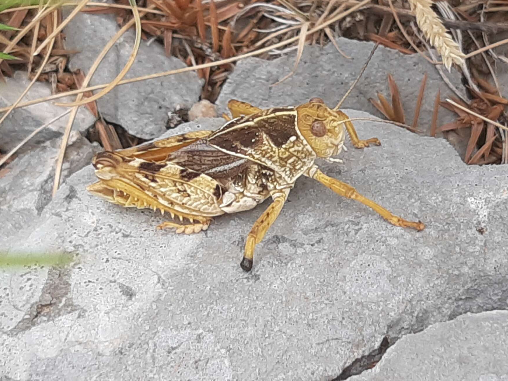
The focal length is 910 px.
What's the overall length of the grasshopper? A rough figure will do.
~4cm
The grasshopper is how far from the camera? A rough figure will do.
~13cm
